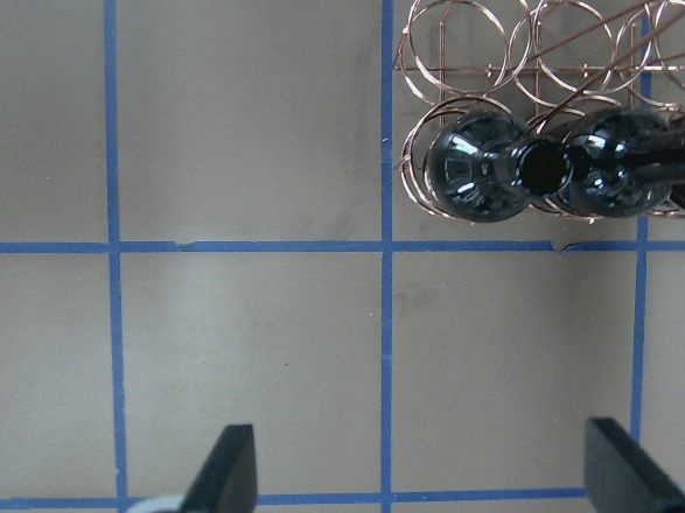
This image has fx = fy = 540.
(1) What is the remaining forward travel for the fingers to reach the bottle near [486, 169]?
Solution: Roughly 14.6 centimetres
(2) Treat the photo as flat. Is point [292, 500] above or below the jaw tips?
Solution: Below
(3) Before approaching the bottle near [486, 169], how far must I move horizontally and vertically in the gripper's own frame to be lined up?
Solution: Right by 4.8 centimetres and up by 8.1 centimetres
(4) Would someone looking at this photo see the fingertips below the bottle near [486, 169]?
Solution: Yes
